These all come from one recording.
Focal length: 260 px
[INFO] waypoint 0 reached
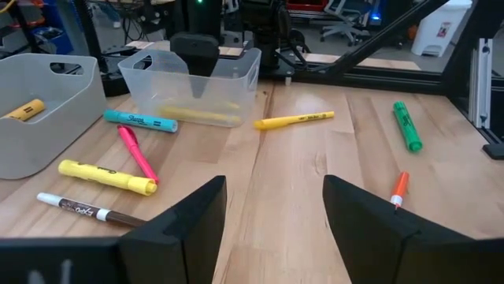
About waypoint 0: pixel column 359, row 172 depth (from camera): 32 centimetres
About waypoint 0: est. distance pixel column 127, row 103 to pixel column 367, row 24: 380 centimetres
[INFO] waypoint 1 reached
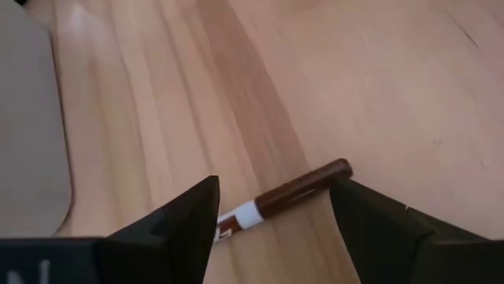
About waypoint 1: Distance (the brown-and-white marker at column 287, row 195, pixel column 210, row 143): 5 centimetres
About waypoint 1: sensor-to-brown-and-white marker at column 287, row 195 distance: 12 centimetres
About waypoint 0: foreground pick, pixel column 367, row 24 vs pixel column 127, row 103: Pixel column 127, row 103
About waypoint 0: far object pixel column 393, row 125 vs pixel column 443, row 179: Pixel column 393, row 125
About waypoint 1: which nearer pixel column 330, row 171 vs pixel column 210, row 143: Pixel column 330, row 171
